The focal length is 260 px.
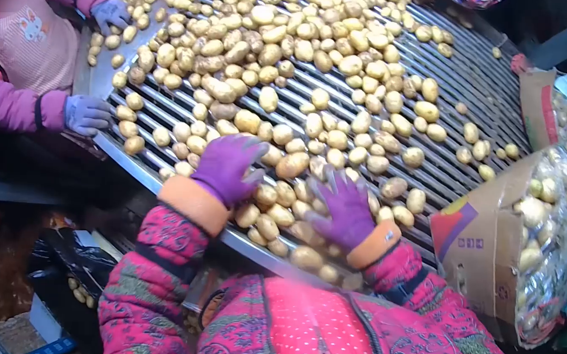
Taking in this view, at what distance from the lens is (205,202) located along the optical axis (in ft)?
1.08

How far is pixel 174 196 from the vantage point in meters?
0.33

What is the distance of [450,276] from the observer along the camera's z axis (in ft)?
1.44

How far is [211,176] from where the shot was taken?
0.37m

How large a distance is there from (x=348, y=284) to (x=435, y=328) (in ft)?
0.92

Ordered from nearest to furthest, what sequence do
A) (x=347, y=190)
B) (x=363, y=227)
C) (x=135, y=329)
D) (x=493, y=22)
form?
(x=135, y=329)
(x=363, y=227)
(x=347, y=190)
(x=493, y=22)

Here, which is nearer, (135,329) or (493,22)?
(135,329)

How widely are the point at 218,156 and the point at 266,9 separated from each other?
1.240ft

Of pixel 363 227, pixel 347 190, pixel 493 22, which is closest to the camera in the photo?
pixel 363 227

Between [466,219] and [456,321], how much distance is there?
0.23 metres

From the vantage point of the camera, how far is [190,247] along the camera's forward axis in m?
0.32

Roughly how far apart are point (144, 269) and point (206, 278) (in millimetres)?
739

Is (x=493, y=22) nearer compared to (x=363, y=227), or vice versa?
(x=363, y=227)

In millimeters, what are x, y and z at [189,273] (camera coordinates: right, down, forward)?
(-139, 144, 349)

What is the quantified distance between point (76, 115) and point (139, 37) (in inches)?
11.37

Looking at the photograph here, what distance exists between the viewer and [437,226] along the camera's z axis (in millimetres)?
493

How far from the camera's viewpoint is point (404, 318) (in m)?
0.23

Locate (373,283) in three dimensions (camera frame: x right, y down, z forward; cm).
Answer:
(14.5, 17.8, 38.7)

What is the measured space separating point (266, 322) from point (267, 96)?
42.1 cm

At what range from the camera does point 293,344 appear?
21.6cm

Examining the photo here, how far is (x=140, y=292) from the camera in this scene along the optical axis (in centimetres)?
26.8

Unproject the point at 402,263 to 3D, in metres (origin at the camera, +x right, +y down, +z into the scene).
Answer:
(0.180, 0.136, 0.355)
